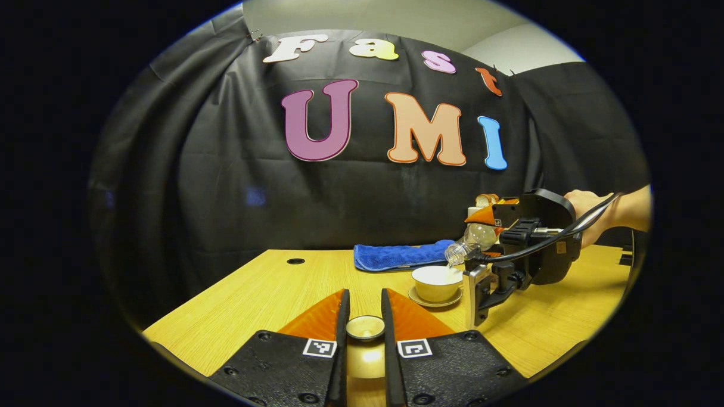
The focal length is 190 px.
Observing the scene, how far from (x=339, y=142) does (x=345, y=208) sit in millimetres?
240

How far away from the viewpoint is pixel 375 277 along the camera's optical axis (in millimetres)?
397

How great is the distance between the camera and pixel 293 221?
626 mm

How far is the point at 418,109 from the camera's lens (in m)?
0.587

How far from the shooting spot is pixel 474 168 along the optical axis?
0.662 m

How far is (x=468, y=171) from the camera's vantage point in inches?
25.99

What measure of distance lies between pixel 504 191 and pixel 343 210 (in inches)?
27.27

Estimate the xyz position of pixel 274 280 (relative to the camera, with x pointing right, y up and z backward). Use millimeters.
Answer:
(-188, -183, -349)

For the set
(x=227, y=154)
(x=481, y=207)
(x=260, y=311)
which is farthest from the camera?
(x=481, y=207)

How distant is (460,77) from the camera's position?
638 mm

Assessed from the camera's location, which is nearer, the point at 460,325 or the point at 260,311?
the point at 460,325

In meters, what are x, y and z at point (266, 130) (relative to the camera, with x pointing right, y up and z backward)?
(-0.336, 0.291, -0.572)

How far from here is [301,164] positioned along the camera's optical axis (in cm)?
60.7

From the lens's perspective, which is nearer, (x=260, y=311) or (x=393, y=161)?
(x=260, y=311)

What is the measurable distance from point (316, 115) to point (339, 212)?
1.215ft

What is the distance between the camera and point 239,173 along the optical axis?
55.3cm

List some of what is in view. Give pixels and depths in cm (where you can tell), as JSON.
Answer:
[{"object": "wooden table", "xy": [242, 300], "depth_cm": 23.4}, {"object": "teacup lid", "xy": [365, 327]}, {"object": "water bottle", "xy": [471, 243]}, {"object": "folded blue towel", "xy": [397, 255], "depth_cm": 43.9}]

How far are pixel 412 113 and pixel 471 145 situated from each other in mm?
284
